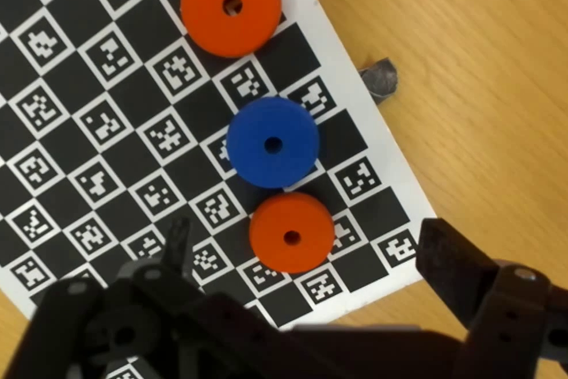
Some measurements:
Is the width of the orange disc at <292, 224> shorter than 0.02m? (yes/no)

No

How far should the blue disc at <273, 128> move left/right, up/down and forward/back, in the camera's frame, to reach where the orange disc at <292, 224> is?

Right: 0.009m, down: 0.039m, forward: 0.012m

